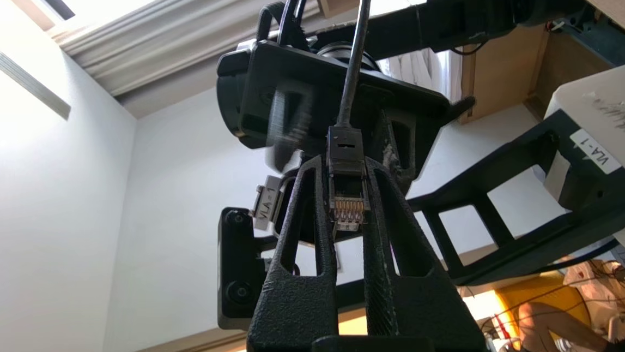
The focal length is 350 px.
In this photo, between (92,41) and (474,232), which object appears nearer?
(474,232)

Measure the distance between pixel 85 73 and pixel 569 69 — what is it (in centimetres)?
296.7

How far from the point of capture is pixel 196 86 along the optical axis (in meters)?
2.831

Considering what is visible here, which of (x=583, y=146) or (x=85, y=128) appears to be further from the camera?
(x=85, y=128)

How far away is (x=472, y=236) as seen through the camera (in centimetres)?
144.5

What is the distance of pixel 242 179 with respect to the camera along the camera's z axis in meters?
2.197

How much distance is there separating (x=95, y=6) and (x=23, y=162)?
1.238 meters

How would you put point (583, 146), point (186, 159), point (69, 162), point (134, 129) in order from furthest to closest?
point (134, 129) > point (186, 159) > point (69, 162) > point (583, 146)

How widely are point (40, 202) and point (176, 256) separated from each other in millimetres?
772

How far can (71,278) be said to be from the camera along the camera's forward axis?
1.892 meters

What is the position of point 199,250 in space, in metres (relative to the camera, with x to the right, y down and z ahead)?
(-0.646, 0.425, 2.016)

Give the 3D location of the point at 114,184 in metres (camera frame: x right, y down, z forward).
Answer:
(-1.366, 0.056, 2.427)

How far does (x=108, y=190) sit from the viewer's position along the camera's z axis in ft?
7.731

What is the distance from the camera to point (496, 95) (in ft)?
5.375

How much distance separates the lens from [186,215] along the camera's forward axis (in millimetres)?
2188

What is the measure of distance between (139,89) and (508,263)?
119.51 inches

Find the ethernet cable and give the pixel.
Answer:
[347, 193]

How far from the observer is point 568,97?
27.4cm
